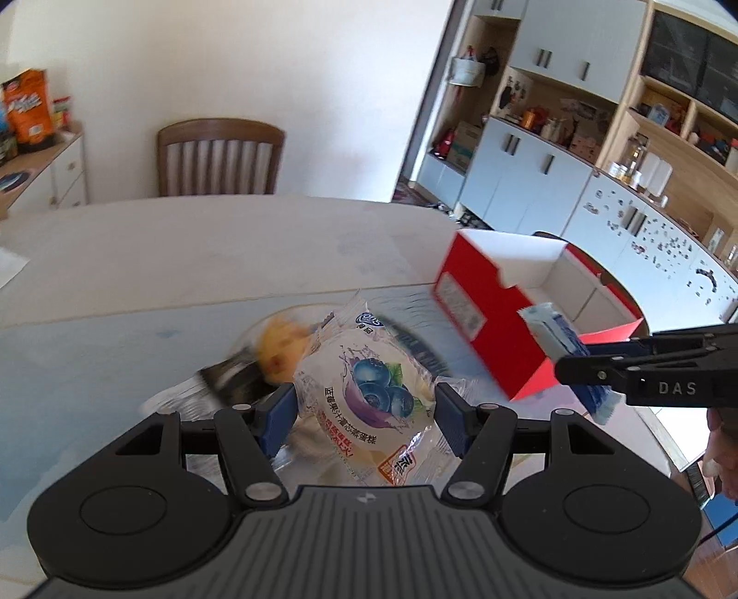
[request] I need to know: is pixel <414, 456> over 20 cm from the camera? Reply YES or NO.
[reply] NO
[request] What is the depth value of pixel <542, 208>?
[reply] 207.7 cm
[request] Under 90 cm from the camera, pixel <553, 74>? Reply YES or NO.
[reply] NO
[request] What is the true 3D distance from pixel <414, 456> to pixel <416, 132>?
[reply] 345.7 cm
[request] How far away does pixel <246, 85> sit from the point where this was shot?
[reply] 94.9 cm
